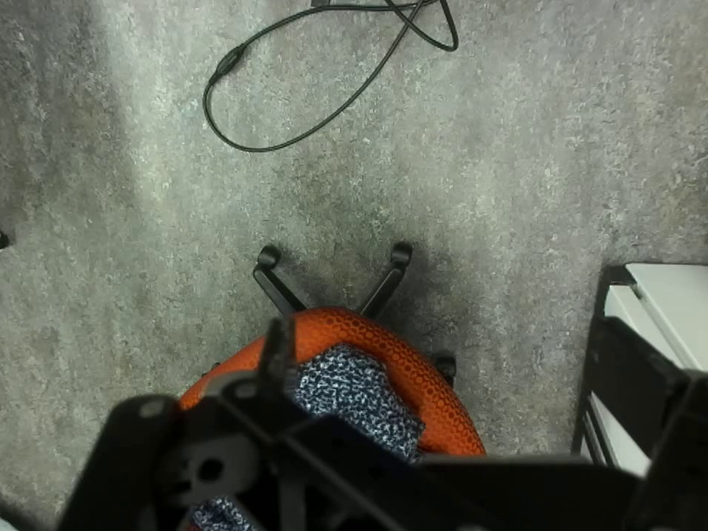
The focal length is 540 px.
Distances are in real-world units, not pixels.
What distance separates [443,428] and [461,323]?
0.50 m

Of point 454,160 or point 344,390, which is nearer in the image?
point 344,390

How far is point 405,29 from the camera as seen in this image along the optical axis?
45.75 inches

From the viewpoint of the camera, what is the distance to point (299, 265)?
4.776 feet

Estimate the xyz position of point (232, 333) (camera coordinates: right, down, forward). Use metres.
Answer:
(-0.364, 0.204, 1.604)

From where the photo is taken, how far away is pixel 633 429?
0.448ft

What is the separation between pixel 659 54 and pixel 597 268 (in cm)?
47.0

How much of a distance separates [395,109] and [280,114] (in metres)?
0.28

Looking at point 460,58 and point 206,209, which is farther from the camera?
point 206,209

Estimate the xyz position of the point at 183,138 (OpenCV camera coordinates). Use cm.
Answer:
(-43.9, -32.7, 137.4)

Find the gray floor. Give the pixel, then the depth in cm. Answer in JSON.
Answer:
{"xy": [524, 184], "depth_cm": 124.2}

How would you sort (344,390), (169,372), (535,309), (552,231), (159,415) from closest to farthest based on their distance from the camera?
(159,415) < (344,390) < (552,231) < (535,309) < (169,372)

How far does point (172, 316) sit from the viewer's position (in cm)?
162.6

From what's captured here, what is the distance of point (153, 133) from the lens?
1384mm

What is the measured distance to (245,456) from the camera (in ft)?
0.37

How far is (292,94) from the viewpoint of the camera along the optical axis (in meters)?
1.27

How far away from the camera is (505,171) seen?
4.060ft

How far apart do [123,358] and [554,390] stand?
131.6 centimetres
